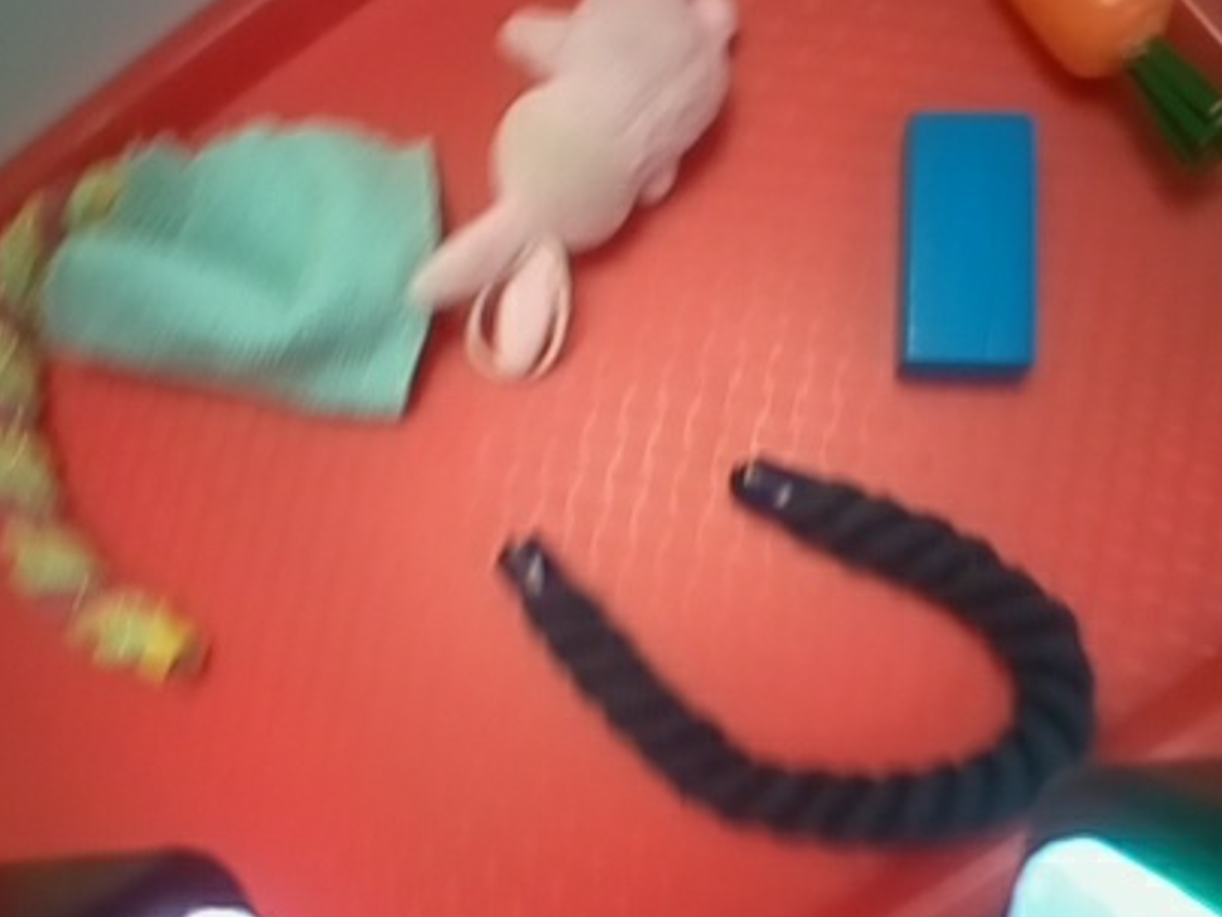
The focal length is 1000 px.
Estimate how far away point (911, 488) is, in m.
0.236
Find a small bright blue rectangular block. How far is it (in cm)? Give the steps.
Pixel: (969, 161)
Opposite edges: (902, 245), (1032, 245)
Apparent size = 1032 - 902 = 130 px
Actual size ≈ 2.9 cm
Depth = focal length * actual size / apparent size = 1000 * 2.9 / 130 = 22.3 cm
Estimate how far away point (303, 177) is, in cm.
23.8
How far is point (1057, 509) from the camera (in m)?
0.231
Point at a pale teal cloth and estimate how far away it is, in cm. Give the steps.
Pixel: (249, 261)
Opposite edges: (220, 386), (274, 128)
Apparent size = sqrt((274 - 220)^2 + (386 - 128)^2) = 264 px
Actual size ≈ 6.5 cm
Depth = focal length * actual size / apparent size = 1000 * 6.5 / 264 = 24.6 cm
